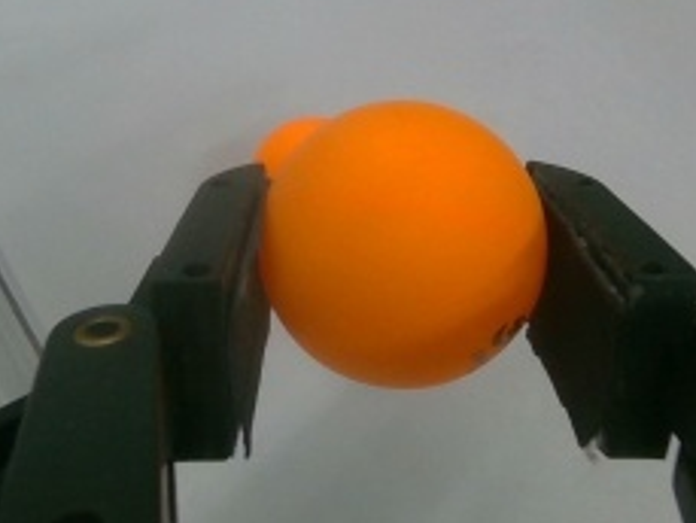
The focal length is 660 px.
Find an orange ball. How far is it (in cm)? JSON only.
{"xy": [405, 223], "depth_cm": 6.8}
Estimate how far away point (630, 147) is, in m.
0.28
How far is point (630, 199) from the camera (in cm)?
26.4
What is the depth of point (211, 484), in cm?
17.6
